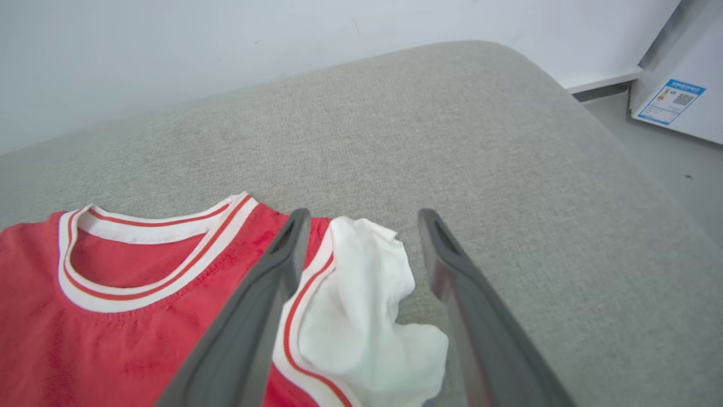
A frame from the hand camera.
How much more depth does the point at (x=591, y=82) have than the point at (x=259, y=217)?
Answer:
The point at (x=591, y=82) is more remote from the camera than the point at (x=259, y=217) by 48.4 centimeters.
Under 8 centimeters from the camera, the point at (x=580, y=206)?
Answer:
no
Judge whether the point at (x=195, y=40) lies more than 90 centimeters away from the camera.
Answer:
no
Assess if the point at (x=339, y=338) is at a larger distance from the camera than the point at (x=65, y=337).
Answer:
no
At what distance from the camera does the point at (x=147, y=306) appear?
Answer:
Measured from the camera, the point at (x=147, y=306) is 17.1 centimeters away.
